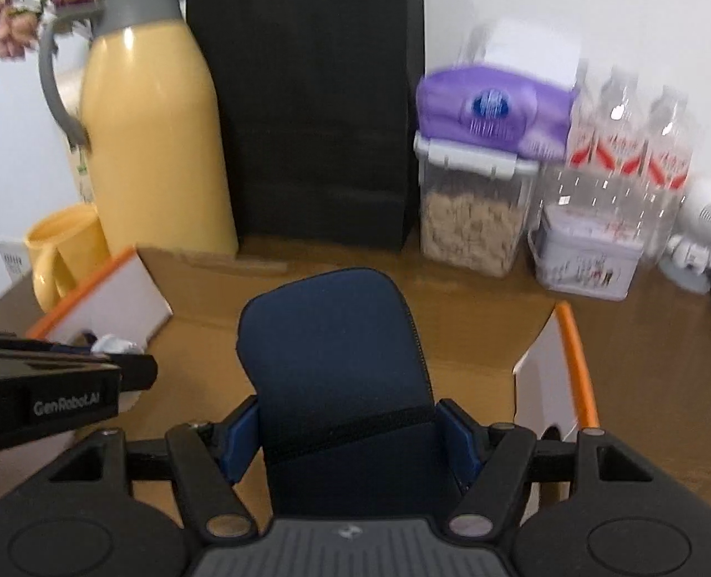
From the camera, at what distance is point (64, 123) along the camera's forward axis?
25.8cm

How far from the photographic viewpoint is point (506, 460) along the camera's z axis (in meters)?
0.076

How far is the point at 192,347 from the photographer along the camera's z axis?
0.306 m

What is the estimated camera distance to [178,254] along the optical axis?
0.977 ft

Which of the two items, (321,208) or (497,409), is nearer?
(497,409)

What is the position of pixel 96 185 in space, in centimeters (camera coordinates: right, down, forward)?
(-23.8, -9.8, 32.0)

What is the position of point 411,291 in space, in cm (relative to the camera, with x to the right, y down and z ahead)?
(3.5, 0.2, 26.1)

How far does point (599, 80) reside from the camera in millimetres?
358

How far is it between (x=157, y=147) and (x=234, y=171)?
142mm

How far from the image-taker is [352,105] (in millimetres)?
364

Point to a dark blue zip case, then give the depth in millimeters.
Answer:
(337, 368), 131 millimeters

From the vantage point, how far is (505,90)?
0.293 metres

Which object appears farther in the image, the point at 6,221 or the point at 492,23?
the point at 6,221

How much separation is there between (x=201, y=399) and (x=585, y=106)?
460 mm

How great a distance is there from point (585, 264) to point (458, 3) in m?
0.310

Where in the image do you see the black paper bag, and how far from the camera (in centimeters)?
(312, 91), 36.9 centimeters

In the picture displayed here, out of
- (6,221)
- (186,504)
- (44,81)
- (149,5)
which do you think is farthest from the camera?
(6,221)

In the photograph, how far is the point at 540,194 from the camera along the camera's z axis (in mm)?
376

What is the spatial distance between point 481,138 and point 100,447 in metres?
0.337
